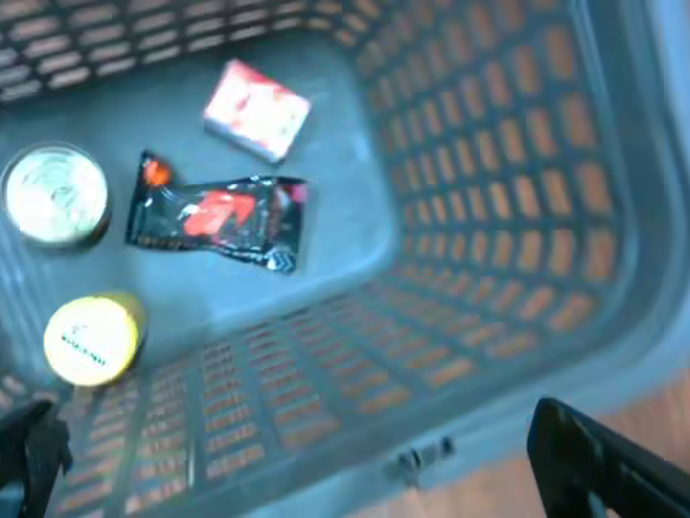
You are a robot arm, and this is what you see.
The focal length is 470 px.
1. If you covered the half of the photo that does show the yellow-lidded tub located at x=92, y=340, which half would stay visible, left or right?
Right
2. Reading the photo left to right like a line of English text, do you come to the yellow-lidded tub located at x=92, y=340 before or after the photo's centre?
Before
